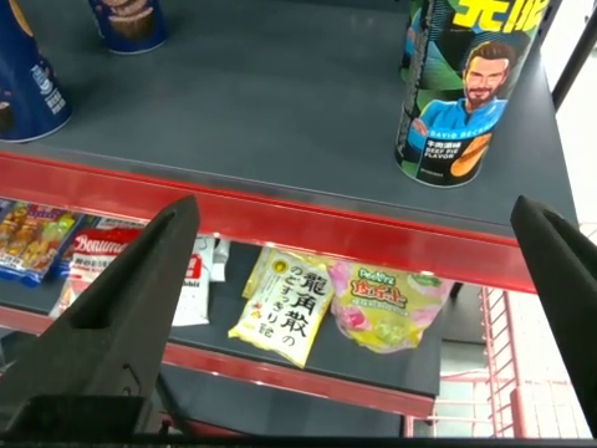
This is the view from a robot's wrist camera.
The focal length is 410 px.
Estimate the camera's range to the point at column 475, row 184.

around 28.6 cm

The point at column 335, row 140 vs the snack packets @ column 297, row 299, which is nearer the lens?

the point at column 335, row 140

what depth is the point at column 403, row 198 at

around 27.9 cm

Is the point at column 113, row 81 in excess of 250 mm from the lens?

yes

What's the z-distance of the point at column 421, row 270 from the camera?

around 28.9 cm

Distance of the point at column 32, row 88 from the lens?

around 30.9 cm

